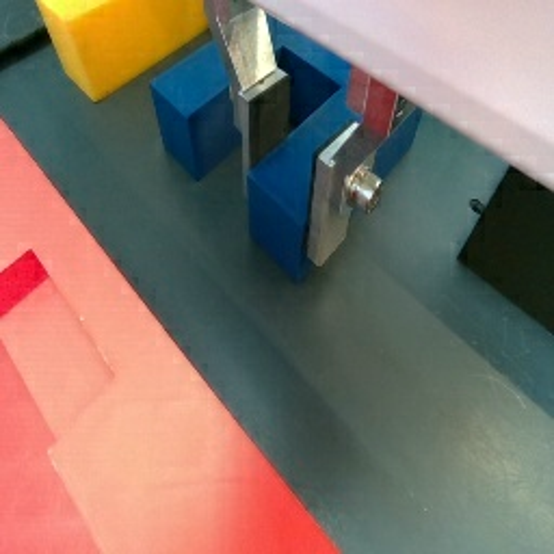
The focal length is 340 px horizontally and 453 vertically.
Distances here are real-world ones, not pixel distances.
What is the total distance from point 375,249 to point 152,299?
103mm

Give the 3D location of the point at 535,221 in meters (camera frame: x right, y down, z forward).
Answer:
(0.099, -0.016, 0.126)

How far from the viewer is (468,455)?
12.2 cm

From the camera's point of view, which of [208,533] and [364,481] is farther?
[364,481]

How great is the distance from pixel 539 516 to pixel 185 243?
0.158m

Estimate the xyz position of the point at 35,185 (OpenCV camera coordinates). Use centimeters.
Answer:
(-7.1, -2.1, 10.1)

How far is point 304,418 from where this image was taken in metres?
0.127

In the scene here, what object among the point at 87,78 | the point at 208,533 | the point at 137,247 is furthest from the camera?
the point at 87,78

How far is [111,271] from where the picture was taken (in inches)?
3.48

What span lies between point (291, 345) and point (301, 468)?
0.036m

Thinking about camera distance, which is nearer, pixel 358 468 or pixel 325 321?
pixel 358 468

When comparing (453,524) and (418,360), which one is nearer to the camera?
(453,524)

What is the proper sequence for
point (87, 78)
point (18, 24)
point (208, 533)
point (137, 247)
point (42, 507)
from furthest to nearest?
point (18, 24) → point (87, 78) → point (137, 247) → point (42, 507) → point (208, 533)

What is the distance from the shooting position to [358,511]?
4.47 inches

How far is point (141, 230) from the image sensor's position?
16.4 cm

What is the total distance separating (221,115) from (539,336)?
0.558 feet

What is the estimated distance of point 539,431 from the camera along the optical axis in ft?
0.412

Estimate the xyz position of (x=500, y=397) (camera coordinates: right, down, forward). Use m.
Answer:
(0.090, 0.034, 0.131)

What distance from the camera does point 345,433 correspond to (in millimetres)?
124

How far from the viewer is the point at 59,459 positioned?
0.069m

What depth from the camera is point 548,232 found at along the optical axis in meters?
0.125

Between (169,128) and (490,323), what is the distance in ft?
0.575
